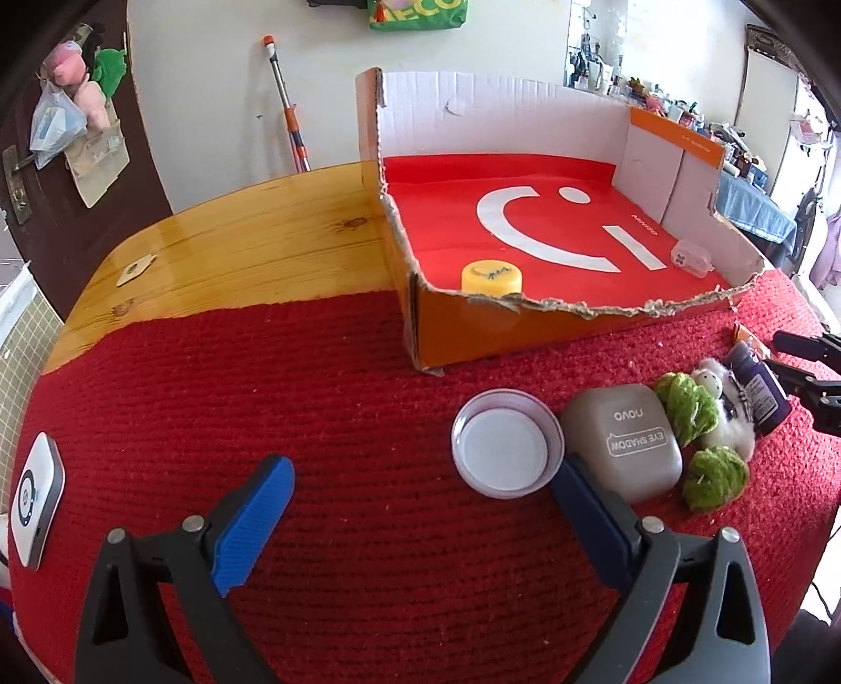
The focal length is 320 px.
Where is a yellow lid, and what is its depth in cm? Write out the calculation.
Location: (498, 279)
Endpoints: (461, 278), (522, 278)
Span in pixels = 522 − 461 = 61 px
Actual span ≈ 2.9 cm
Distance = focal length × actual span / span in pixels = 320 × 2.9 / 61 = 15.2 cm
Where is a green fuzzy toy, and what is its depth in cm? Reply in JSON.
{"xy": [690, 407], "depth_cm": 9.7}
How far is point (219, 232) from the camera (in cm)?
24.5
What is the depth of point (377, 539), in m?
0.100
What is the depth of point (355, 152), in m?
1.043
